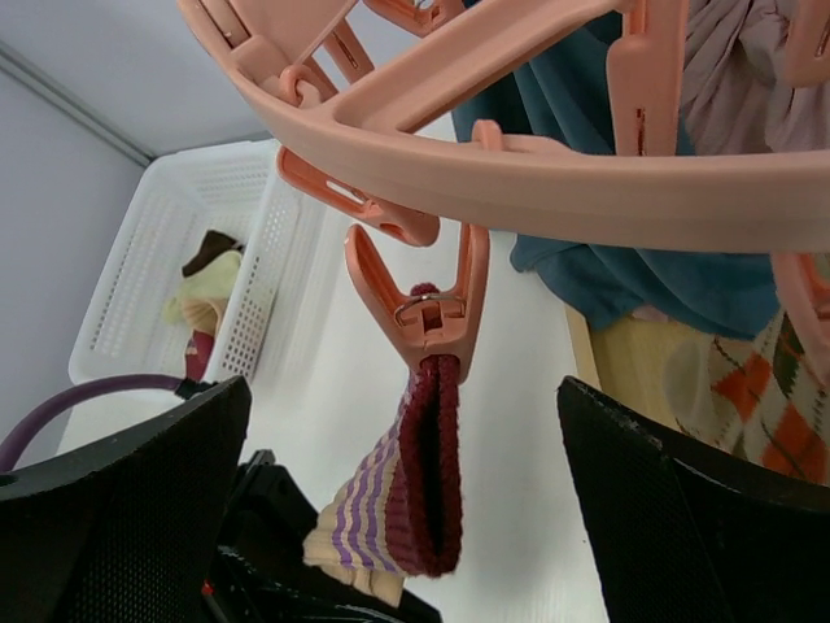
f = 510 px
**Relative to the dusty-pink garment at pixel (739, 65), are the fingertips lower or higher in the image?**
Lower.

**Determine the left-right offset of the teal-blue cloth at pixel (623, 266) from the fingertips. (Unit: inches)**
Right by 7 in.

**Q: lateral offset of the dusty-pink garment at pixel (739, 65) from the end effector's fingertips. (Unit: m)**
Right by 0.21 m.

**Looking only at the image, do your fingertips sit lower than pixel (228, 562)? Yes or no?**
No.

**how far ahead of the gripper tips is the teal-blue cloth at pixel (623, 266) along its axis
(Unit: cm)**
Around 23 cm.

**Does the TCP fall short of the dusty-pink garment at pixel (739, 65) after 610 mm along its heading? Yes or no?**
No.

